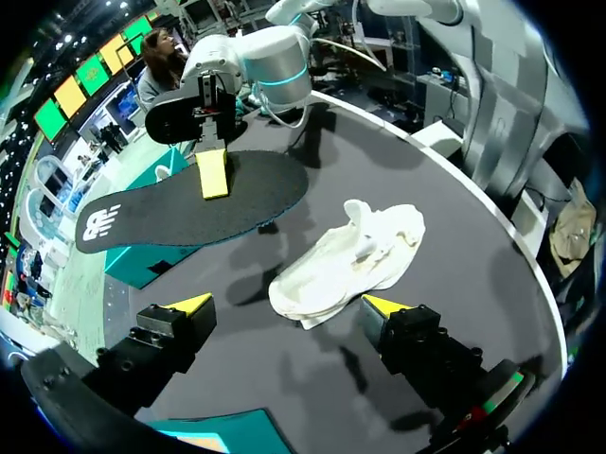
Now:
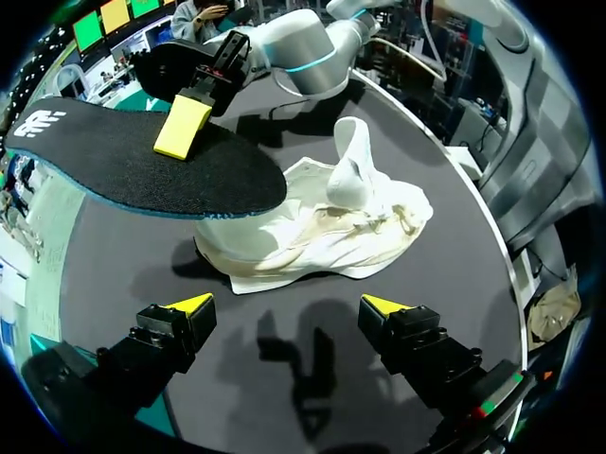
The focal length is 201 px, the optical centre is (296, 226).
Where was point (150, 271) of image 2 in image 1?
[227, 338]
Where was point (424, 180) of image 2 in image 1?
[412, 185]
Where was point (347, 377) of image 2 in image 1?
hidden
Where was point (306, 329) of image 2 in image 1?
[364, 335]
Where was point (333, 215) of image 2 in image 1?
[361, 261]
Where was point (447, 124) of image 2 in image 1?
[415, 98]
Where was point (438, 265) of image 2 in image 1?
[444, 254]
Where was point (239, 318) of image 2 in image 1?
[314, 345]
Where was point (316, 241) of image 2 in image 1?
[355, 279]
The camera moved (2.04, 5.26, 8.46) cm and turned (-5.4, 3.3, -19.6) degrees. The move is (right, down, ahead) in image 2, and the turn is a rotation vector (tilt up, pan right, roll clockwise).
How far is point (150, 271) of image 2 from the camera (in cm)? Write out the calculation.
Match in image 1: (227, 338)
Lens distortion: too large to triangulate
Estimated depth ≈ 24.9 cm
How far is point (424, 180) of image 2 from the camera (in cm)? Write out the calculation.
Match in image 1: (412, 185)
Lens distortion: too large to triangulate
Estimated depth ≈ 31.7 cm
